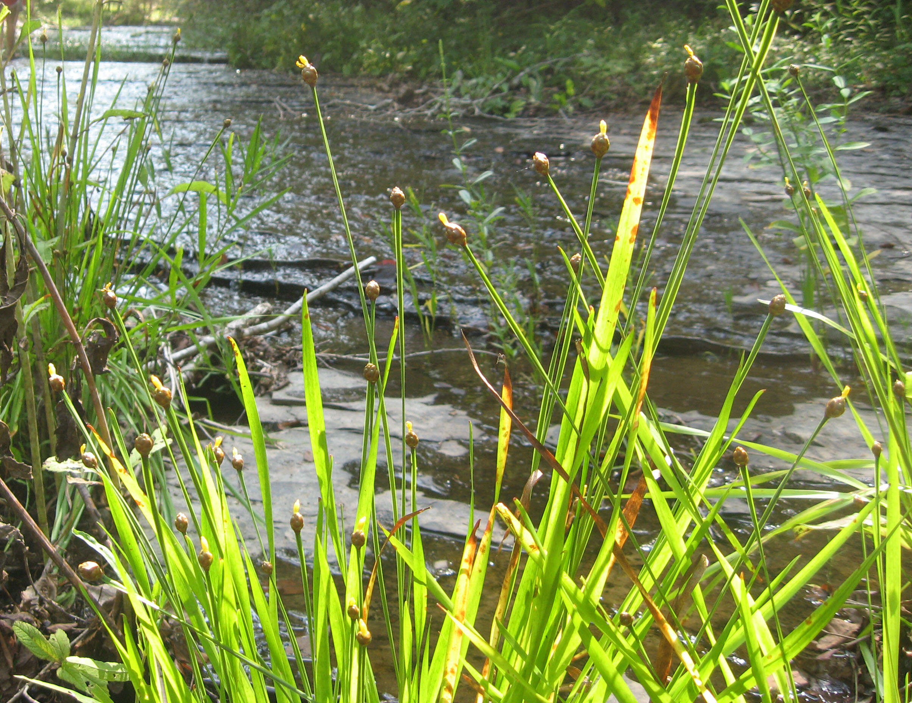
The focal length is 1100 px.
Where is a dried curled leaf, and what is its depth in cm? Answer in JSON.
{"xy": [100, 345], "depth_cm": 99.1}
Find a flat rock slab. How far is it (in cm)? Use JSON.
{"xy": [345, 462], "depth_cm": 157.0}
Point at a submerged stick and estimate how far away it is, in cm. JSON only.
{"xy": [276, 318], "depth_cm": 198.4}
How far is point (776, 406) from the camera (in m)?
1.678
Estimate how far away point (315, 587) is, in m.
0.915
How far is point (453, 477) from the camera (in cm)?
153.3
